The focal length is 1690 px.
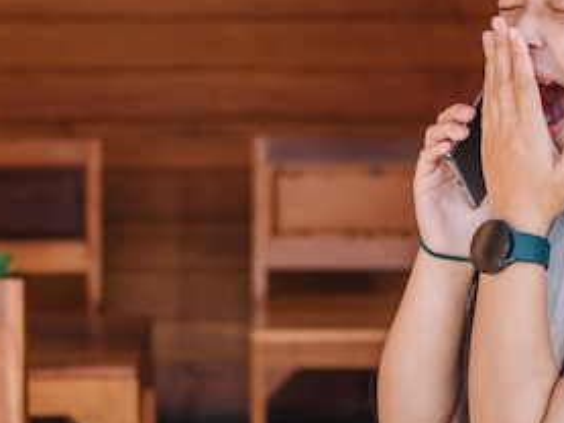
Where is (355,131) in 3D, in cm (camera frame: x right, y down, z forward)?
(18, -20, 421)

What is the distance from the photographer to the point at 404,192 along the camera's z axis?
367 cm

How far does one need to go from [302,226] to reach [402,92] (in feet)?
2.04

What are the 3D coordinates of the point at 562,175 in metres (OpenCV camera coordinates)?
(0.23, -0.03, 1.37)

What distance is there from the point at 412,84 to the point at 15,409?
2.39 m

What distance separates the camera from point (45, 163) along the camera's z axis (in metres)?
3.65

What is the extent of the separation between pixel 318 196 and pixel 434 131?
2.14 meters

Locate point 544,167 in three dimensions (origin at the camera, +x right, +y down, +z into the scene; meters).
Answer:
(0.21, -0.04, 1.37)

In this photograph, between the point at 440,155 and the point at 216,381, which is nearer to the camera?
the point at 440,155

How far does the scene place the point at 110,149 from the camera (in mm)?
4257

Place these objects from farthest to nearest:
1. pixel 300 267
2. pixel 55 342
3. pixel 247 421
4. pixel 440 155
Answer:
1. pixel 247 421
2. pixel 300 267
3. pixel 55 342
4. pixel 440 155

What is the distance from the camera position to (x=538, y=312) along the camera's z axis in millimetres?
1362

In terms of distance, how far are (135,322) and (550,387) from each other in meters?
2.02

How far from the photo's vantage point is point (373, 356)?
11.2 feet

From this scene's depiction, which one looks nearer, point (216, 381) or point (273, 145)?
point (273, 145)

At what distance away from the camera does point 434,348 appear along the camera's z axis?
1.57 metres

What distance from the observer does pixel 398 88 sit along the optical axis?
419 cm

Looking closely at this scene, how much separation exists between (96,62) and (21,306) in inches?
91.5

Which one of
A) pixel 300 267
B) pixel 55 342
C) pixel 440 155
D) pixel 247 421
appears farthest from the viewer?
pixel 247 421

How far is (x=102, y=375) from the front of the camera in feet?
9.41

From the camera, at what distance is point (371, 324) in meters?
3.44

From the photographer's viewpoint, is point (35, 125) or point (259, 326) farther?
point (35, 125)

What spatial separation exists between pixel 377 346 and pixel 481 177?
1.85 m
